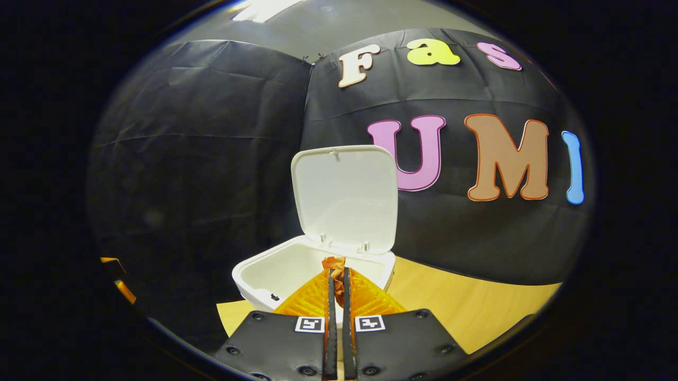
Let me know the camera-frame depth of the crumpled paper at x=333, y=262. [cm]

About 14.4 cm from the camera.

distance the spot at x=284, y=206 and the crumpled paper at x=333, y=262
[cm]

I'd say 94.0 cm.

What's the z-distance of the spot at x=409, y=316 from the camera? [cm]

The depth is 6.1 cm.

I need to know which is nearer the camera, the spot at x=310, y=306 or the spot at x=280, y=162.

Pretty sure it's the spot at x=310, y=306.

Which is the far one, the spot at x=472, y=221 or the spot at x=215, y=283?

The farther one is the spot at x=215, y=283.

